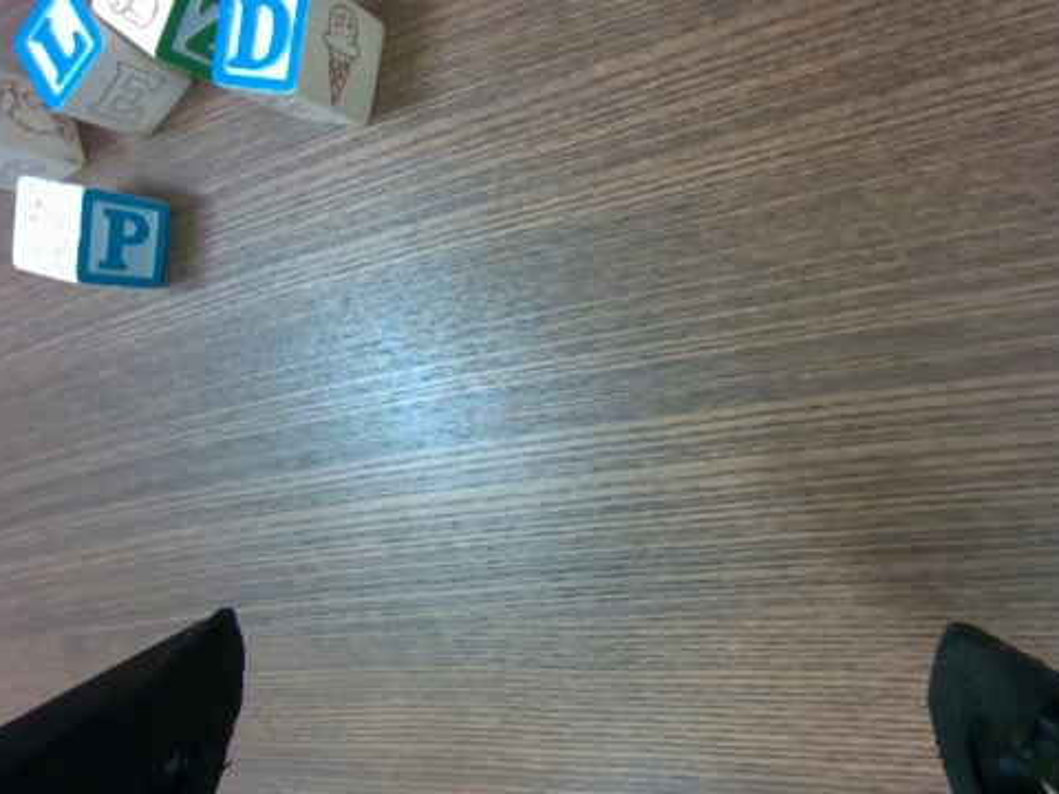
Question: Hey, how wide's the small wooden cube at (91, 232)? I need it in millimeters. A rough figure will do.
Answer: About 29 mm.

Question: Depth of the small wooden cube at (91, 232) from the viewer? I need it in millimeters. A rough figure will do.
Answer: About 219 mm.

